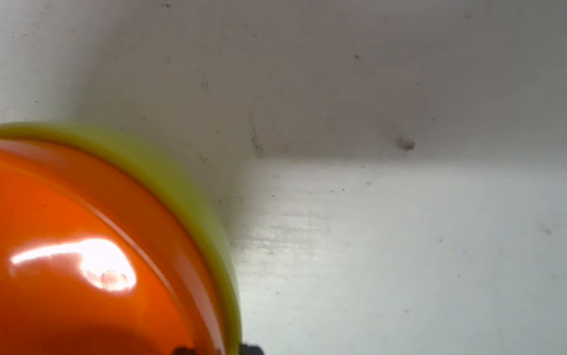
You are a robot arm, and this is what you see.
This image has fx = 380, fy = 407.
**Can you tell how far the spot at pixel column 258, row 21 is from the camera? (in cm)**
13.1 centimetres

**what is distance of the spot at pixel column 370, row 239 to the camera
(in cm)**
15.7 centimetres

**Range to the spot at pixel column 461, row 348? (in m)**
0.171 metres

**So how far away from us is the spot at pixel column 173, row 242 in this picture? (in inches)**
3.1 inches

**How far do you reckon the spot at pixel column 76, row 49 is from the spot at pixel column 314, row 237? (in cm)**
11.6 centimetres

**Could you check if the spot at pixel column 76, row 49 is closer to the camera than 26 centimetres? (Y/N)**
Y

